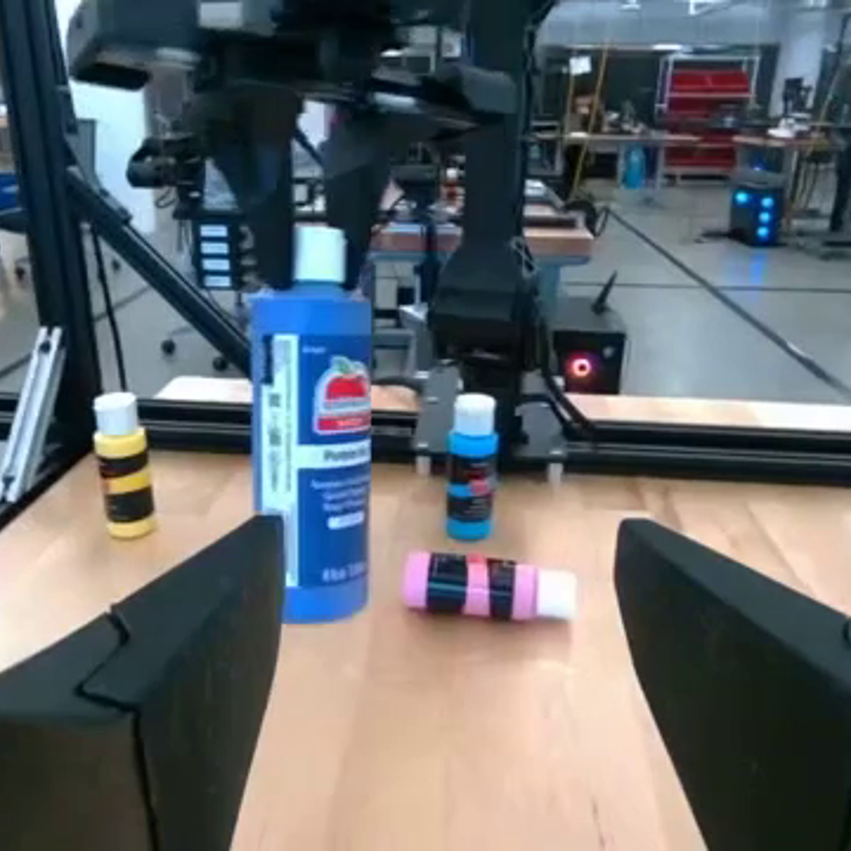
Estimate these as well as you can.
[request] depth check: moving the white cap @ (114, 403) to the blue paint bottle @ (313, 320), does it go closer to the camera or farther from it?
[reply] closer
[request] Spatially speaking, is the blue paint bottle @ (313, 320) on the right-hand side of the gripper? Answer yes or no.
[reply] No
[request] To back off from the white cap @ (114, 403), should the gripper slide right or left?
[reply] right
[request] left or right: which way does the pink bottle @ (476, 587) go to reach the blue paint bottle @ (313, 320)?
[reply] left
